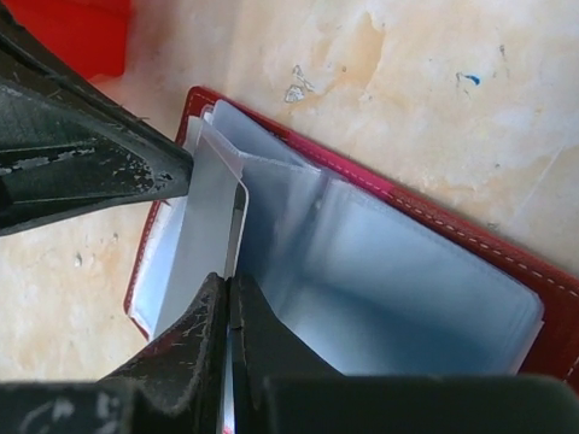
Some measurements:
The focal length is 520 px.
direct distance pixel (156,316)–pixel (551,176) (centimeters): 15.7
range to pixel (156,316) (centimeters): 21.4
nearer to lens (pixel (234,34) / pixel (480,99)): pixel (480,99)
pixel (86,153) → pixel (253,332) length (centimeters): 10.6
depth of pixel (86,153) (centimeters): 17.2
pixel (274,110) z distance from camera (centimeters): 17.5
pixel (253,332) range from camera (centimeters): 9.8
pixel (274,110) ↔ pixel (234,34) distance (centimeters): 3.9
